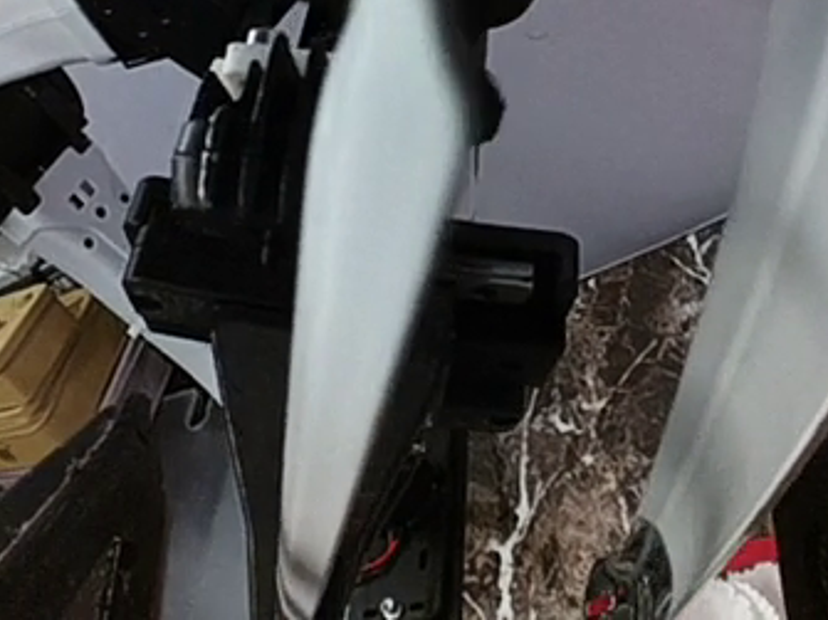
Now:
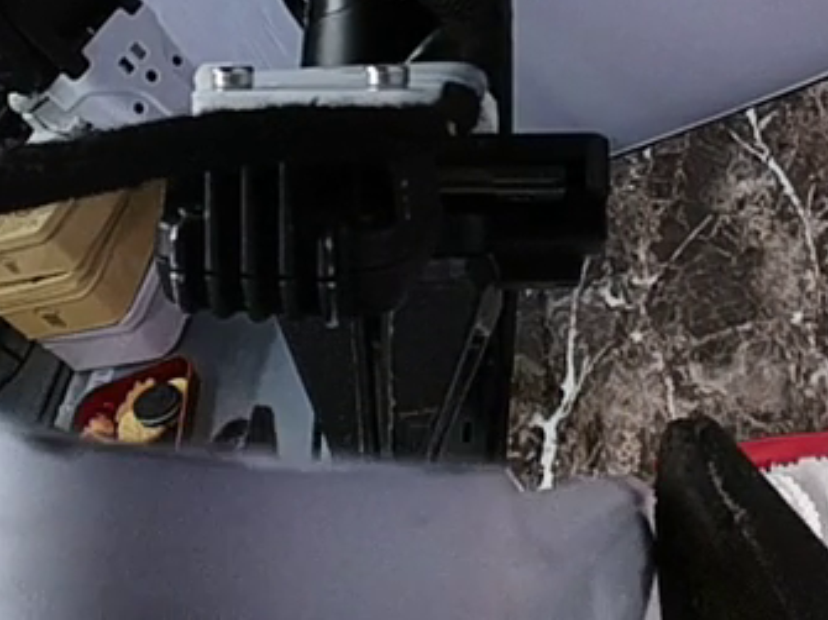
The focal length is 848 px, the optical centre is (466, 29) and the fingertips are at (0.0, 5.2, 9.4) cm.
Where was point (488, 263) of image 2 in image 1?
[444, 375]
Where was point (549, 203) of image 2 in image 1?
[514, 305]
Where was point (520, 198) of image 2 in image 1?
[485, 295]
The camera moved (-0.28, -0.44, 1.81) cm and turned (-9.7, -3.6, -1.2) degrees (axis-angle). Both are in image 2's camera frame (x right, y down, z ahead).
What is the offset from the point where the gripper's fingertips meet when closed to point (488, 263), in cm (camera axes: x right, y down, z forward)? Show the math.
Same point in image 1: (444, 375)
Lens distortion: too large to triangulate
Depth by eye: about 17.5 cm
Right of the camera: about 0.5 cm
Down from the camera: about 5.0 cm
Offset = (right, down, depth) - fingertips = (0.5, 5.0, 17.5) - (0.0, 5.2, 9.4) = (0.5, -0.2, 8.1) cm
Would closing now pinch that exact spot? no
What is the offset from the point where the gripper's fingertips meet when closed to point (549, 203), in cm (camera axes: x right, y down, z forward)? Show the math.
Same point in image 1: (514, 305)
Lens distortion: too large to triangulate
Depth by eye: about 19.5 cm
Right of the camera = (x - centre x) * depth / focal length = (549 - 466) * 19.5 / 848 = 1.9 cm
Down from the camera = (y - centre y) * depth / focal length = (203 - 29) * 19.5 / 848 = 4.0 cm
Offset = (right, down, depth) - fingertips = (1.9, 4.0, 19.5) - (0.0, 5.2, 9.4) = (1.9, -1.2, 10.1) cm
Would closing now pinch that exact spot? no
